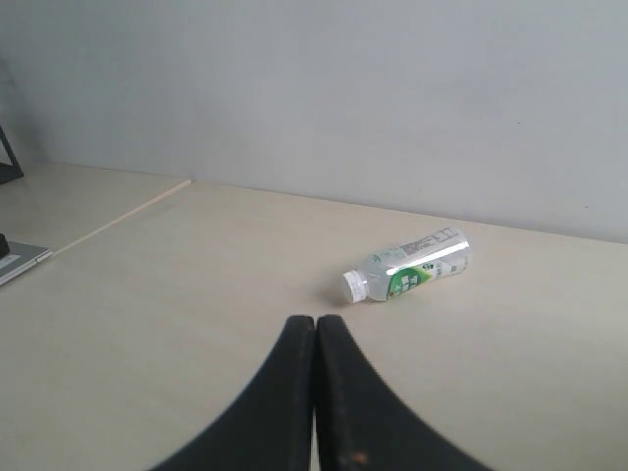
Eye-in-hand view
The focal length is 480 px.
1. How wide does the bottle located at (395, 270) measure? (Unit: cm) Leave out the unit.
5.3
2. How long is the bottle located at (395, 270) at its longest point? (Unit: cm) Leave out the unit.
17.7
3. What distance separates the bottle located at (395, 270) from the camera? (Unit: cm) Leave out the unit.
61.5
